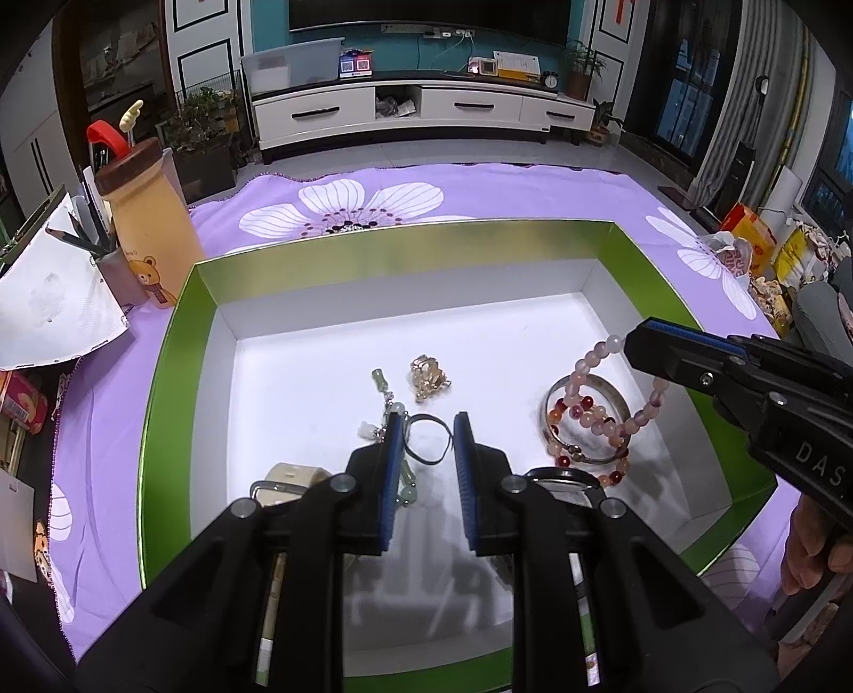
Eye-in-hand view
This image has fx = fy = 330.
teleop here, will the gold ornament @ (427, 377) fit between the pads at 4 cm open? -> Yes.
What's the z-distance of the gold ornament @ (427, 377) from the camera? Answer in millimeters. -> Approximately 183 mm.
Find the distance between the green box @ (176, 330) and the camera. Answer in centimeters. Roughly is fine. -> Approximately 13 cm.
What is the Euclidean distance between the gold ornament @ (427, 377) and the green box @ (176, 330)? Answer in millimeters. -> Approximately 138 mm.
